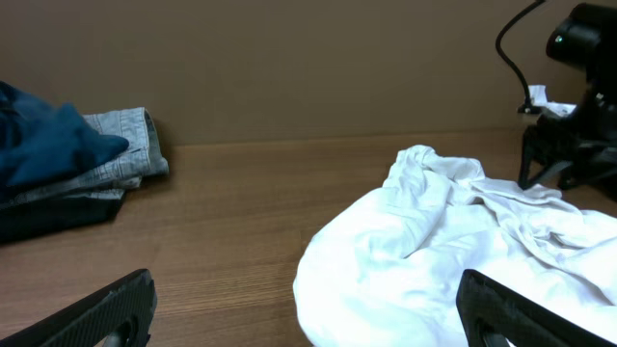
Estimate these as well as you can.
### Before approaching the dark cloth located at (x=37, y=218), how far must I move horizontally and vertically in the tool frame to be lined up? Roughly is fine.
It's 31 centimeters left and 13 centimeters down.

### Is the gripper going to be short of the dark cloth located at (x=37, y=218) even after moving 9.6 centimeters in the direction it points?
Yes.

